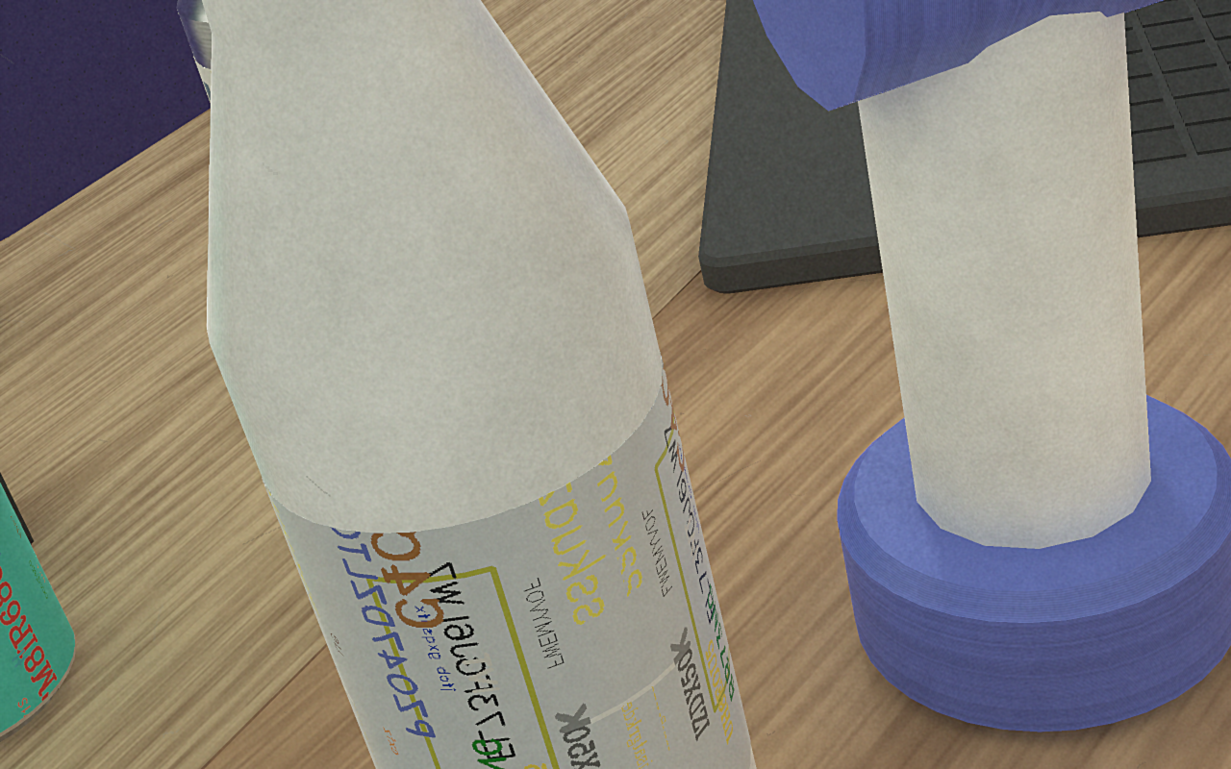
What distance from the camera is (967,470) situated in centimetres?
31.6

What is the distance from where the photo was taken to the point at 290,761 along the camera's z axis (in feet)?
1.203

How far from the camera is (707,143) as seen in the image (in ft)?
1.913

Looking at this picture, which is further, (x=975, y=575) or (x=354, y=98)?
(x=975, y=575)

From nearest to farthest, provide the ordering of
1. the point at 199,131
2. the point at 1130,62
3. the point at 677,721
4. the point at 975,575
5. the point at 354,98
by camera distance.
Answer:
the point at 354,98
the point at 677,721
the point at 975,575
the point at 1130,62
the point at 199,131

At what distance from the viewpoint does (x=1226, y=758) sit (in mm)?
314

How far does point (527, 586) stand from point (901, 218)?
10.4 cm

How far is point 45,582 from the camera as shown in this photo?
40.0cm

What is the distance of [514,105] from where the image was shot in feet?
0.713

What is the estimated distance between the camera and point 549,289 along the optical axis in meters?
0.217

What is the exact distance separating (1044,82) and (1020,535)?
0.090 metres

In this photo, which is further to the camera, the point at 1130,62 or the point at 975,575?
the point at 1130,62

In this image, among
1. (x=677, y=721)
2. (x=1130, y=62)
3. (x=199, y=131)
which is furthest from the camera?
(x=199, y=131)

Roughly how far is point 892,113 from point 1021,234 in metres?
0.029

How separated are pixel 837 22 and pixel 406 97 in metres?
0.083

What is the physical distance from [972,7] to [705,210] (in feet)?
0.864

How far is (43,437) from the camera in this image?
0.508 m

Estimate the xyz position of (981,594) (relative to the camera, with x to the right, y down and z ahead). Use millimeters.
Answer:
(67, 38, 314)

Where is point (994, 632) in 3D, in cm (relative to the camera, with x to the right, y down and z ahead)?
(6.9, 4.5, 31.3)

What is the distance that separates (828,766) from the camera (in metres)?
0.333

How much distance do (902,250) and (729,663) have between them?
0.079 m

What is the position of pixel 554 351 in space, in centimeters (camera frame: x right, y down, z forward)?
(-0.8, -0.4, 21.9)

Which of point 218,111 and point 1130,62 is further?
point 1130,62
